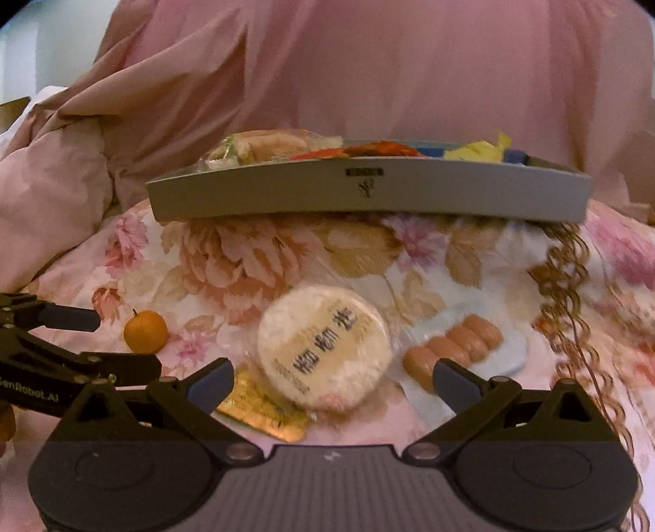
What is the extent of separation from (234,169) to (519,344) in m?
0.23

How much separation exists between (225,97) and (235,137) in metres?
0.24

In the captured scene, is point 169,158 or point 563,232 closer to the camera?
point 563,232

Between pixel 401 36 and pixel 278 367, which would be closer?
pixel 278 367

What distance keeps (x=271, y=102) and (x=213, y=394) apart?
1.586 ft

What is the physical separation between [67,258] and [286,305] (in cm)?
34.9

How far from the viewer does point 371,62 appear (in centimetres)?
40.3

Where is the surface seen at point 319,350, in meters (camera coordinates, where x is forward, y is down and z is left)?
(0.156, 0.044, 0.004)

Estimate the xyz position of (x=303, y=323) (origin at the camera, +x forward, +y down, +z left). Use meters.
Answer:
(0.164, 0.030, 0.013)

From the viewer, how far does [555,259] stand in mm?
179

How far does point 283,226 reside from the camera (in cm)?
23.7

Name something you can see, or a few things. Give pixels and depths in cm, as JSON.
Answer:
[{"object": "gold packet", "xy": [264, 410], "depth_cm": 15.3}]

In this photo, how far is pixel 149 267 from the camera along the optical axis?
27.6cm

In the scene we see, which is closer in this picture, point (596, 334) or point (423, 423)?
point (423, 423)

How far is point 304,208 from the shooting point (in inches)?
8.30

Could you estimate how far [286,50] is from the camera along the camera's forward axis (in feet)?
1.41

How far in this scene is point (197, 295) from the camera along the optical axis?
249mm

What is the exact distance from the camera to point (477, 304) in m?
0.20
